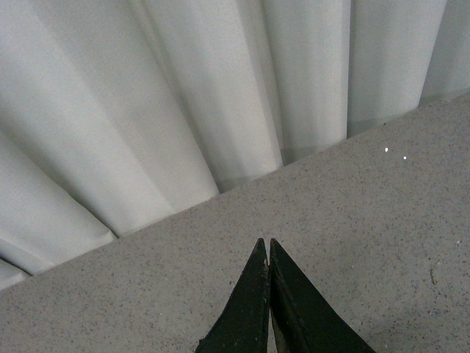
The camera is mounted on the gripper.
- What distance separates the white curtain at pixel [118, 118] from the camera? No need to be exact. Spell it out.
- thirty centimetres
